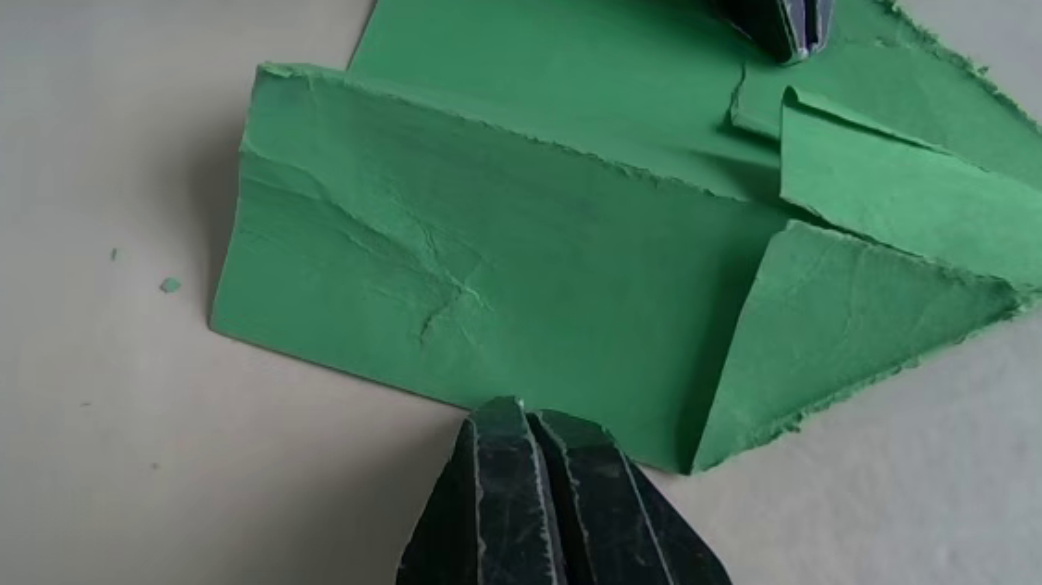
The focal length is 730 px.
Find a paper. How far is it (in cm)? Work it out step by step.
Pixel: (559, 195)
Edges: (264, 68), (1033, 301)
Apparent span = √((1033 − 264)² + (301 − 68)²) = 804 px
Physical span ≈ 11.7 cm
Distance = focal length × physical span ÷ apparent span = 730 × 11.7 ÷ 804 = 10.6 cm
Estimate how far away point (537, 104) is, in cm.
12.2
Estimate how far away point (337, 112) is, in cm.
11.0
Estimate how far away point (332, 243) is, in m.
0.111
